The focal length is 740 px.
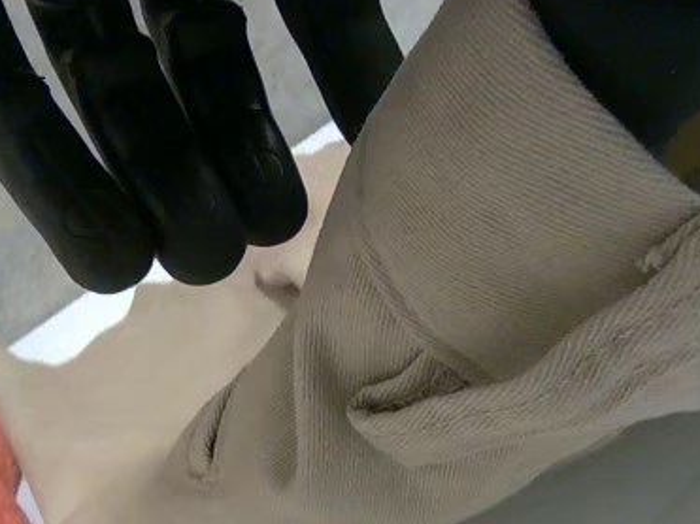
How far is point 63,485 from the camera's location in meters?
0.285

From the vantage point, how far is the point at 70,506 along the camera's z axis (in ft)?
0.886

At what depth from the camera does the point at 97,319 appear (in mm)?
569

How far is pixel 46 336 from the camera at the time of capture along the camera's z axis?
58.5 centimetres
